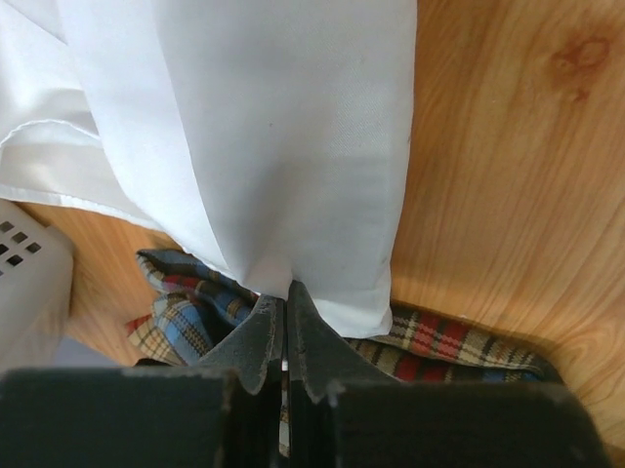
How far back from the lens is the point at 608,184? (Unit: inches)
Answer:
Close to 4.1 inches.
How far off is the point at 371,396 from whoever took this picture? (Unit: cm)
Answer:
Around 3.3 centimeters.
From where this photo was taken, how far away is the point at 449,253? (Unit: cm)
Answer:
Roughly 14.1 centimeters from the viewpoint.
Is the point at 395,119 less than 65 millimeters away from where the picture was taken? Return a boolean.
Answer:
False
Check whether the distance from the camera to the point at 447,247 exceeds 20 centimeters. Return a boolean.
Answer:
False
